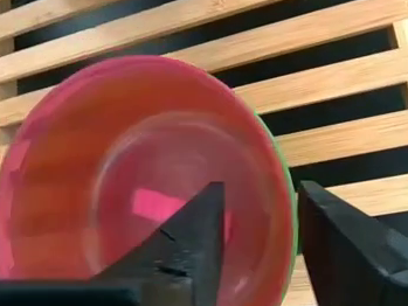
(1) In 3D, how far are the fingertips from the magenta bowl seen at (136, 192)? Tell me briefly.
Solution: That's about 82 mm.
